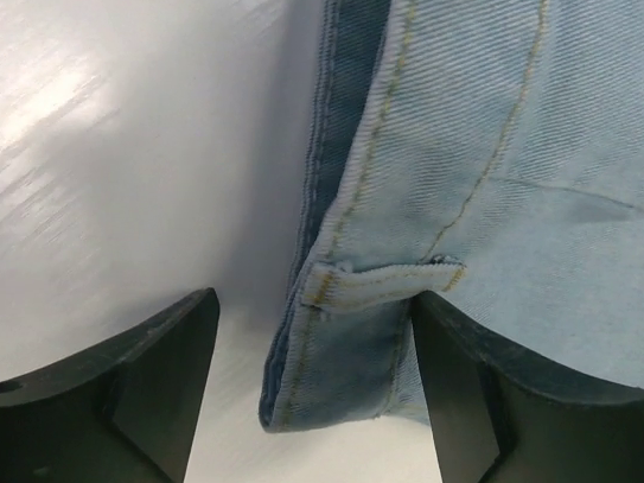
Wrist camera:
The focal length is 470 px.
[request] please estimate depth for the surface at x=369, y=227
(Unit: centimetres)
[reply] The surface at x=369, y=227 sits about 11.0 centimetres away.
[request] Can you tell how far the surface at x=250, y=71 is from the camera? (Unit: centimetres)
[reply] Looks like 12.6 centimetres.
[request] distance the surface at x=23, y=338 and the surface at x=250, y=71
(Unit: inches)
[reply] About 3.8 inches, straight-line.
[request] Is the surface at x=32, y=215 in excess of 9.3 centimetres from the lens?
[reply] yep
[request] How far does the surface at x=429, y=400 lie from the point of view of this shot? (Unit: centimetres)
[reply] The depth is 12.5 centimetres.
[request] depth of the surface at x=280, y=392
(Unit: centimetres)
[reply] I'd estimate 12.6 centimetres.
